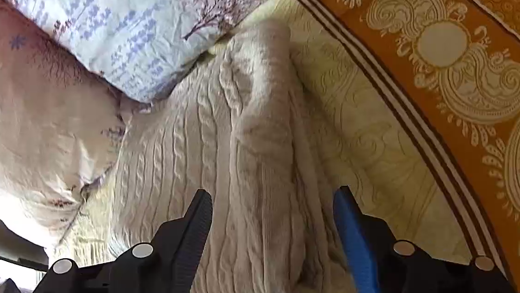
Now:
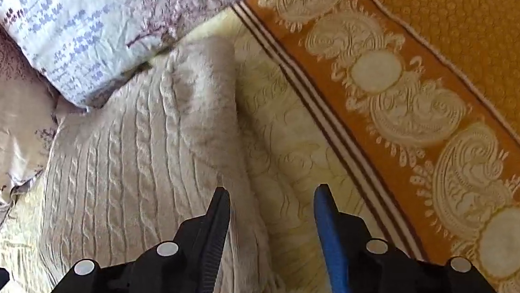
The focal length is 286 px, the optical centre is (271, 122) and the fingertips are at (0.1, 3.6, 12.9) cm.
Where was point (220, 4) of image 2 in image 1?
out of view
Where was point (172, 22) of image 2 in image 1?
[227, 9]
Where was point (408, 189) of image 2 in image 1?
[480, 170]
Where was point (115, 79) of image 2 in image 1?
[177, 71]
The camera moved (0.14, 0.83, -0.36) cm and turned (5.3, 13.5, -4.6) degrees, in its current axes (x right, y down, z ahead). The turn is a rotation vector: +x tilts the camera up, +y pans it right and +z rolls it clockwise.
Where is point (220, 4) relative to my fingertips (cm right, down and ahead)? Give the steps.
Same point in image 1: out of view, so can't triangulate
Estimated depth ≈ 27.2 cm
Right of the camera ≈ -5.3 cm
Down from the camera ≈ -12.1 cm
From the fingertips = (right, down, depth) - fingertips = (-5.3, -12.1, 27.2) - (0.1, 3.6, 12.9) = (-5.4, -15.7, 14.3) cm
Between the fingers? no
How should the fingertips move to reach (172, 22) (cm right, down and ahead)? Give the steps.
Same point in image 1: (227, 9)
Lens distortion: too large to triangulate
Estimated depth ≈ 26.7 cm
Right of the camera ≈ -10.2 cm
Down from the camera ≈ -10.3 cm
From the fingertips = (right, down, depth) - fingertips = (-10.2, -10.3, 26.7) - (0.1, 3.6, 12.9) = (-10.3, -13.9, 13.8) cm
Between the fingers? no
